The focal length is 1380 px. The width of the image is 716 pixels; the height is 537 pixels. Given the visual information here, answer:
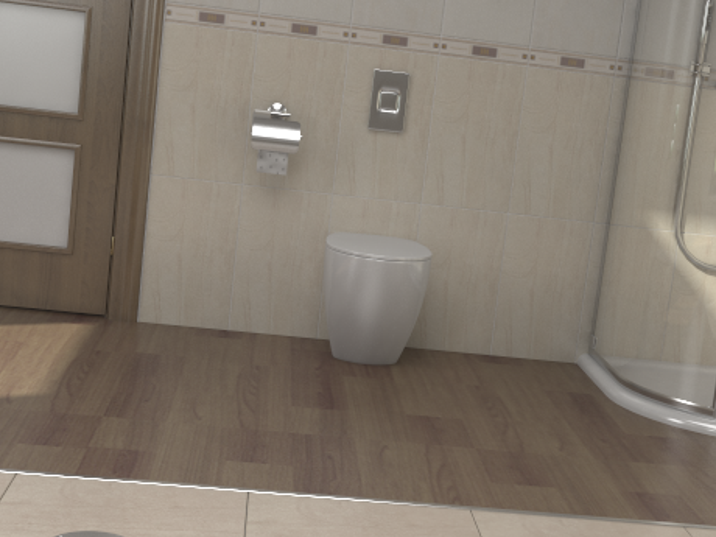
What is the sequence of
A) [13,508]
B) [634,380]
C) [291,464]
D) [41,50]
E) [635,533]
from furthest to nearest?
1. [41,50]
2. [634,380]
3. [291,464]
4. [635,533]
5. [13,508]

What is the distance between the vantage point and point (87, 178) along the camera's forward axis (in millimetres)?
4647

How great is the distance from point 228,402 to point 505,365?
1.22m

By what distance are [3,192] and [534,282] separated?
1813 millimetres

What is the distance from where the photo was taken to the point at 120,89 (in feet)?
15.1

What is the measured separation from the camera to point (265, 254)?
15.4 ft

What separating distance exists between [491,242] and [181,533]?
2.21 meters

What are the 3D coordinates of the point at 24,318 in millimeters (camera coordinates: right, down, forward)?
(-1088, 163, 4581)

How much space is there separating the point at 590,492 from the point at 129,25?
2.26 m

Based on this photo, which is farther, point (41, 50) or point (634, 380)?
point (41, 50)

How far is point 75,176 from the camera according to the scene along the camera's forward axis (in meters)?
4.64

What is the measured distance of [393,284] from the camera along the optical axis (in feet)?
13.9

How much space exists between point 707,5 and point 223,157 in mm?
1653

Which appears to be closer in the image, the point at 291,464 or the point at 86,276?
the point at 291,464

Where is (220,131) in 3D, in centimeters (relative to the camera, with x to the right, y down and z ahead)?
(-46, -45, 463)

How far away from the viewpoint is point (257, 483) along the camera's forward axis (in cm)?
313

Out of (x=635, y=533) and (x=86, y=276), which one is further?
(x=86, y=276)

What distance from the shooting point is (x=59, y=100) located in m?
4.62

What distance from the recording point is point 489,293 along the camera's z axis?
4762 millimetres

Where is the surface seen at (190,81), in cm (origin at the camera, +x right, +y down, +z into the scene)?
(-55, -62, 460)

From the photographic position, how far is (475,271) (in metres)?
4.75

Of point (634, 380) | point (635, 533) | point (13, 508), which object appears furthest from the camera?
point (634, 380)

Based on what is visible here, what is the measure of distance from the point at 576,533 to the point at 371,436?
29.9 inches
